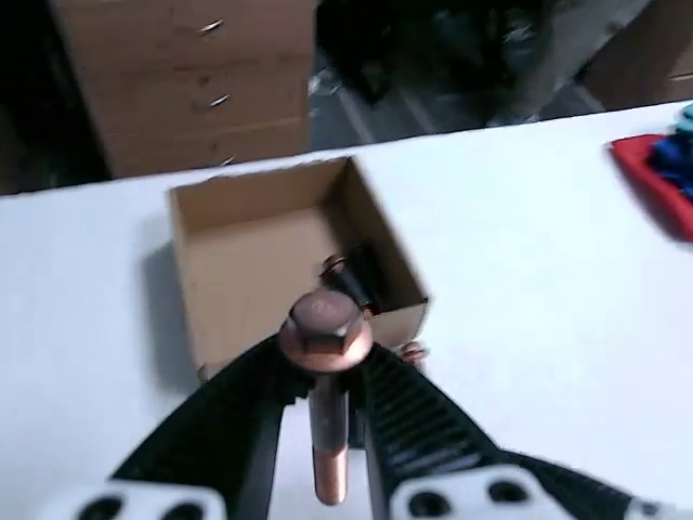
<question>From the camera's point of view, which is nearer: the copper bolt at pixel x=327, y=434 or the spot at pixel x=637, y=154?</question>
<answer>The copper bolt at pixel x=327, y=434 sits closer.</answer>
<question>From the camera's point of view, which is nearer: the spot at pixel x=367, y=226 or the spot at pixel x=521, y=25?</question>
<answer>The spot at pixel x=367, y=226 sits closer.</answer>
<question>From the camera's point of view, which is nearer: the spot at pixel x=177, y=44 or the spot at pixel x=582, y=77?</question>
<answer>The spot at pixel x=177, y=44 sits closer.</answer>
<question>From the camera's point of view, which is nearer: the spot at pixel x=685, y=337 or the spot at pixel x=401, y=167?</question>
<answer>The spot at pixel x=685, y=337 sits closer.</answer>
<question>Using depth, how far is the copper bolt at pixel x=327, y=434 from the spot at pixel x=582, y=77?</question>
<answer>The distance is about 2303 mm.</answer>
